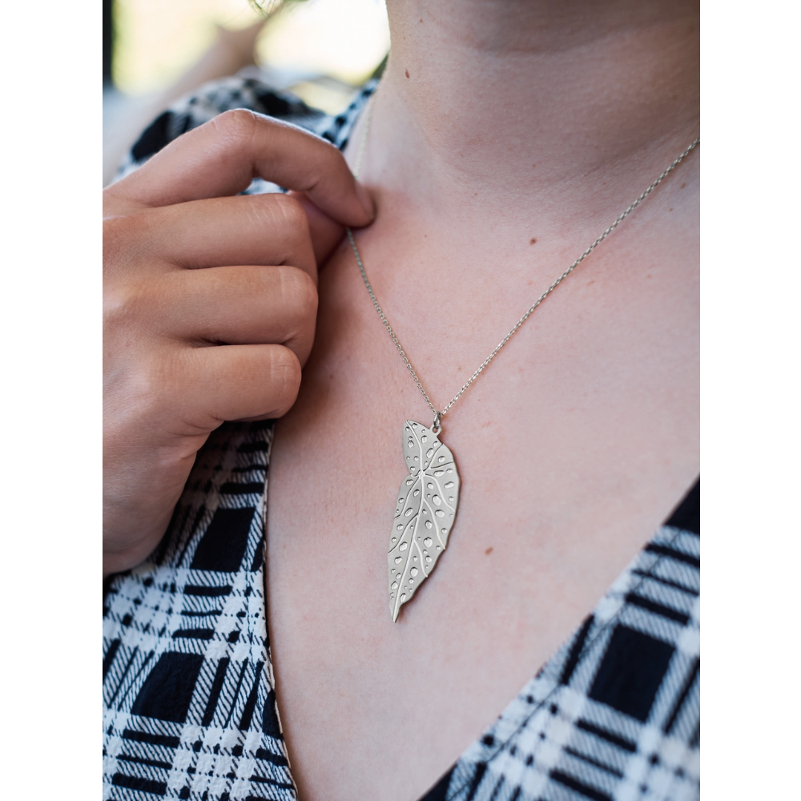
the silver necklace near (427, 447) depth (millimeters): 226
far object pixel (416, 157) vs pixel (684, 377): pixel (416, 157)
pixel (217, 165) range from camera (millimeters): 242
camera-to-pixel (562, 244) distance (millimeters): 239
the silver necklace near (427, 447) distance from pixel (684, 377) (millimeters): 63
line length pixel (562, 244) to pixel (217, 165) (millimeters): 93
